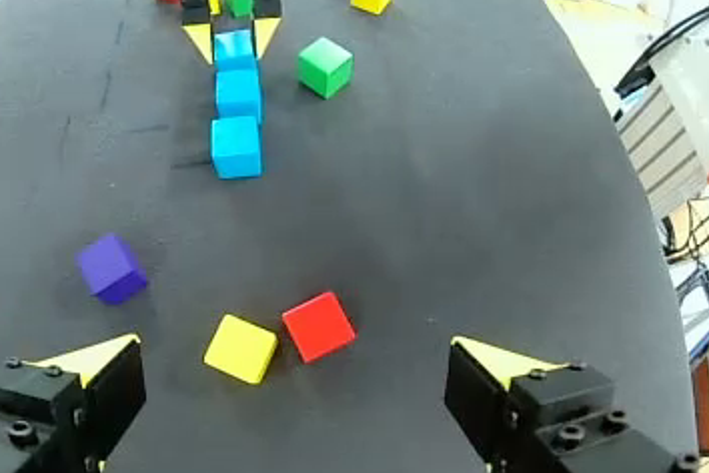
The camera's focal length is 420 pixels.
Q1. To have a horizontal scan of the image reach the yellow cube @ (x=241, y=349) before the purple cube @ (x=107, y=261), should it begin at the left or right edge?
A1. right

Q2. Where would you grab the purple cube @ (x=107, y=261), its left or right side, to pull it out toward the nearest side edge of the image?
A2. left

